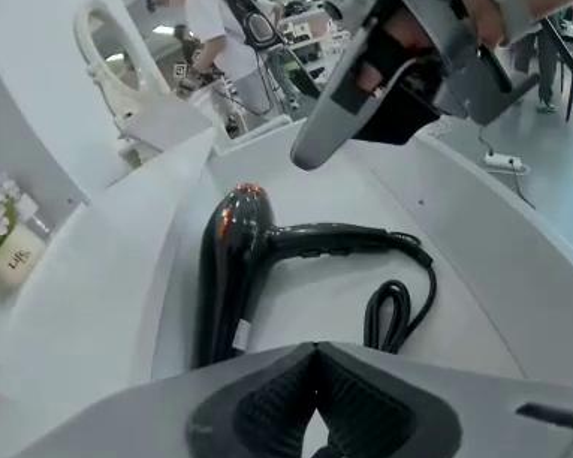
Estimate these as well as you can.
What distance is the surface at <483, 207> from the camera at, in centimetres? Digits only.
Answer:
13.5
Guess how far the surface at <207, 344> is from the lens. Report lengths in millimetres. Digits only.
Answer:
194
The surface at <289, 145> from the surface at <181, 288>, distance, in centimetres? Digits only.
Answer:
33.4
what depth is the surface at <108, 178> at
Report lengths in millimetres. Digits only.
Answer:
833
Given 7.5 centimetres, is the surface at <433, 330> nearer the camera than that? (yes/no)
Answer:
no
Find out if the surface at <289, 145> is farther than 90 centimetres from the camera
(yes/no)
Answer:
no
